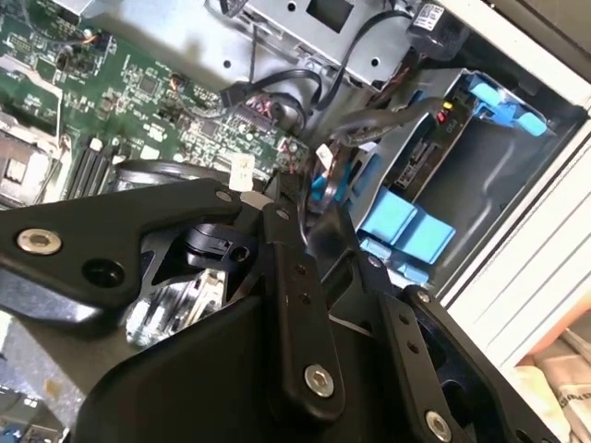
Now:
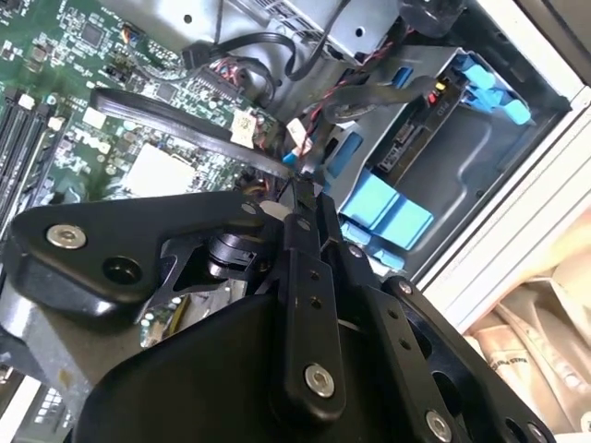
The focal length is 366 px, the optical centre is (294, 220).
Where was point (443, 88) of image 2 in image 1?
[450, 106]
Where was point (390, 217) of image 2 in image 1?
[410, 232]
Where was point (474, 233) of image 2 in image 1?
[498, 245]
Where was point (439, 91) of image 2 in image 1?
[446, 110]
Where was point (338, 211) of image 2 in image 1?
[358, 227]
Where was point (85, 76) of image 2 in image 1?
[142, 119]
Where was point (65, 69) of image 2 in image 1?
[126, 115]
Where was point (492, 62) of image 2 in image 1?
[500, 79]
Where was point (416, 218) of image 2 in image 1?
[437, 232]
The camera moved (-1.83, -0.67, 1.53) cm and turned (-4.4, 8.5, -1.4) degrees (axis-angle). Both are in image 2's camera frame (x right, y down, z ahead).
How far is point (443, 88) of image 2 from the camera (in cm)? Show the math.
Same point in image 1: (450, 106)
Lens distortion: small
Corrected for the turn = (450, 106) rotated by (4.4, -8.5, 1.4) degrees = (395, 84)
Disparity in x = 395 - 443 = -48 px
Pixels from centre = 395 - 294 = 101 px
Depth = (focal length · move right - pixels from centre · move ahead) / disparity = (366 · (-1.83) - 101 · 1.53) / (-48) = (-669.78 - 154.53) / (-48) = -824.31 / (-48) = 17.2 cm
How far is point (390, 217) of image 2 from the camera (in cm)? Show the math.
Same point in image 1: (410, 232)
Lens distortion: small
Corrected for the turn = (410, 232) rotated by (4.4, -8.5, 1.4) degrees = (353, 206)
Disparity in x = 353 - 390 = -37 px
Pixels from centre = 353 - 294 = 59 px
Depth = (focal length · move right - pixels from centre · move ahead) / disparity = (366 · (-1.83) - 59 · 1.53) / (-37) = (-669.78 - 90.27) / (-37) = -760.05 / (-37) = 20.5 cm
